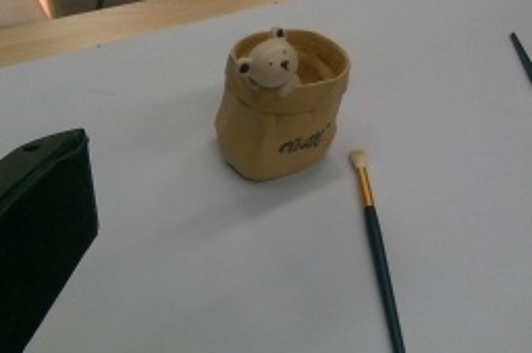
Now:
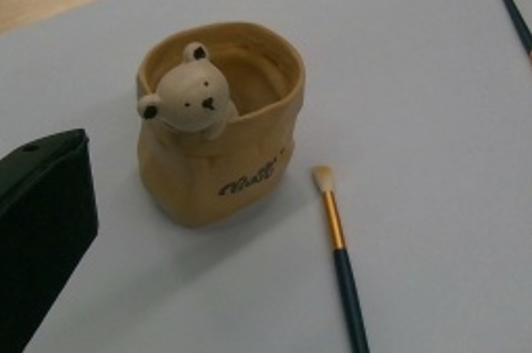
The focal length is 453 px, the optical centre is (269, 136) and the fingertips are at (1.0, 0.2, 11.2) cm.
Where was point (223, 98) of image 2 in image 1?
[294, 65]
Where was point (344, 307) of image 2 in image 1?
[371, 248]
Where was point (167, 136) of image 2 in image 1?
[248, 95]
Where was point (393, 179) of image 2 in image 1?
[415, 166]
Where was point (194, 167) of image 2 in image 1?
[264, 122]
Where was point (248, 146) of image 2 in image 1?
[305, 111]
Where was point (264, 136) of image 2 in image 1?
[317, 105]
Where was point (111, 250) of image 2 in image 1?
[183, 193]
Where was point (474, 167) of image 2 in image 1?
[484, 166]
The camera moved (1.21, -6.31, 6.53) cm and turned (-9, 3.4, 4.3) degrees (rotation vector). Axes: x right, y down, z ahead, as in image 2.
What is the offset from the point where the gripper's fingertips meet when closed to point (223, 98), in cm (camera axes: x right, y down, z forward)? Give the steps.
In image 1: (294, 65)
Lens distortion: small
With the camera's turn undone = (294, 65) rotated by (9, -3.4, -4.3) degrees = (259, -11)
Parallax in y = -11 - 98 = -109 px
Pixels from centre = -11 - 136 = -147 px
Depth = (focal length * move down - pixels from centre * move ahead) / parallax = (453 * (-6.31) - (-147) * 6.53) / (-109) = (-2858.43 - (-959.91)) / (-109) = -1898.52 / (-109) = 17.4 cm
Right of the camera = (x - centre x) * depth / focal length = (223 - 269) * 17.4 / 453 = -1.8 cm
Down from the camera = (y - centre y) * depth / focal length = (98 - 136) * 17.4 / 453 = -1.5 cm
Offset = (right, down, depth) - fingertips = (-1.8, -1.5, 17.4) - (1.0, 0.2, 11.2) = (-2.8, -1.7, 6.2) cm
Would the fingertips close on that exact spot? no
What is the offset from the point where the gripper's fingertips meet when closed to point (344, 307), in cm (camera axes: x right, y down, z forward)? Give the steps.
In image 1: (371, 248)
Lens distortion: small
With the camera's turn undone = (371, 248) rotated by (9, -3.4, -4.3) degrees = (346, 167)
Parallax in y = 167 - 307 = -140 px
Pixels from centre = 167 - 136 = 31 px
Depth = (focal length * move down - pixels from centre * move ahead) / parallax = (453 * (-6.31) - 31 * 6.53) / (-140) = (-2858.43 - 202.43) / (-140) = -3060.86 / (-140) = 21.9 cm
Right of the camera = (x - centre x) * depth / focal length = (344 - 269) * 21.9 / 453 = 3.6 cm
Down from the camera = (y - centre y) * depth / focal length = (307 - 136) * 21.9 / 453 = 8.3 cm
Offset = (right, down, depth) - fingertips = (3.6, 8.3, 21.9) - (1.0, 0.2, 11.2) = (2.6, 8.1, 10.7) cm
Would the fingertips close on that exact spot? no
